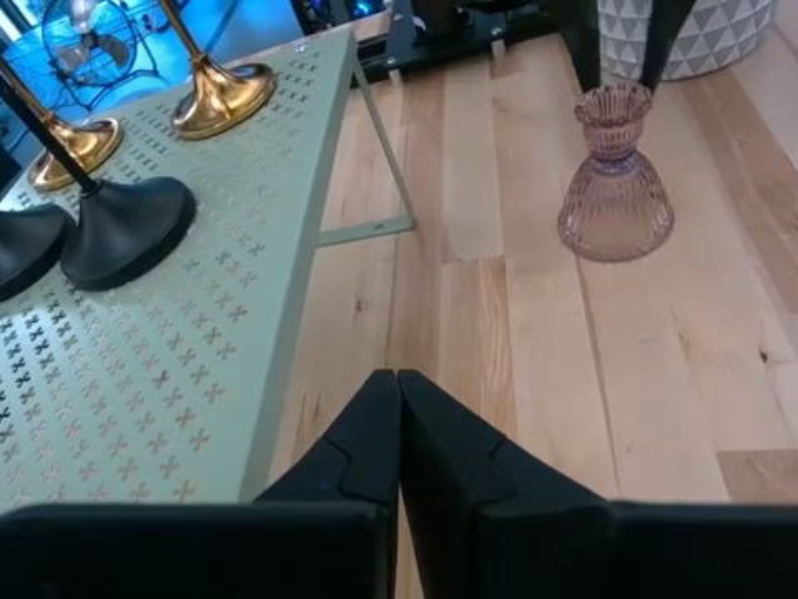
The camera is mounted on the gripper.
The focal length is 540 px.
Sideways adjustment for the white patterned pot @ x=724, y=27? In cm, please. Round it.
Roughly 26 centimeters right for the white patterned pot @ x=724, y=27.

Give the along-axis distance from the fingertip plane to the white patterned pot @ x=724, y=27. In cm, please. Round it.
34 centimeters along the approach axis.

